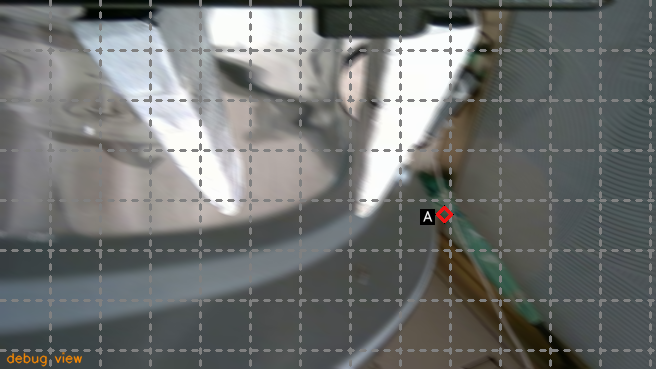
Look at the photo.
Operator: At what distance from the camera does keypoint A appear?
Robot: ~1.24 m
